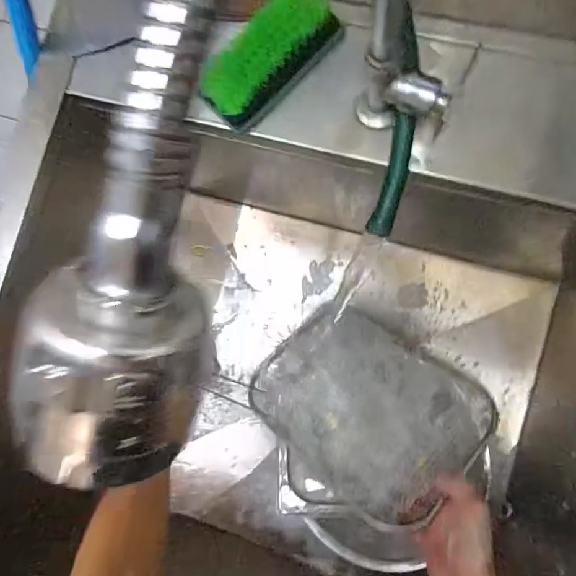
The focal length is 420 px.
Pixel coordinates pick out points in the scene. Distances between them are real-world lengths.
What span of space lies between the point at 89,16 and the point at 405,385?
535 mm

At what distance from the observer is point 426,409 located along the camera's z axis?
0.454 meters

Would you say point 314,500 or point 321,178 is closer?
point 314,500

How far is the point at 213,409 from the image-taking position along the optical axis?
2.219ft

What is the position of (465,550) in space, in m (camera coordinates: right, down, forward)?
(0.155, 0.229, 0.368)

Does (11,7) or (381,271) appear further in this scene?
(381,271)

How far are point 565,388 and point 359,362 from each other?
0.257 meters

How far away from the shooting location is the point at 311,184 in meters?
0.651

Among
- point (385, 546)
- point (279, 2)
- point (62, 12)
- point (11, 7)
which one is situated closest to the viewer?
point (279, 2)

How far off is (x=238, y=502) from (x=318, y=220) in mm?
457

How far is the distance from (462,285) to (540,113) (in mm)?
300

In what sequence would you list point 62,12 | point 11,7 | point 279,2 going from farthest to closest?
1. point 62,12
2. point 11,7
3. point 279,2

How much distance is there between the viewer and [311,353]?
0.541 meters

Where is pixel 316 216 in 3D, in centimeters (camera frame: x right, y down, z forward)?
(4.4, -11.2, 66.6)

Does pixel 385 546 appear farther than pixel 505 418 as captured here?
No

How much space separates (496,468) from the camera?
60.9 cm

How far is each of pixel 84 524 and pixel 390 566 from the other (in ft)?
1.287

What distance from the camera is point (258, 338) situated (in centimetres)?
68.8

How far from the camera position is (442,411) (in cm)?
45.6

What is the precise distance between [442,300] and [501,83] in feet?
1.082

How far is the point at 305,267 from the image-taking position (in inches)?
26.71

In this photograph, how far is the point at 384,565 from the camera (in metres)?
0.501

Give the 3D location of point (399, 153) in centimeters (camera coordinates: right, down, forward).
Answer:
(9.0, -10.9, 34.5)
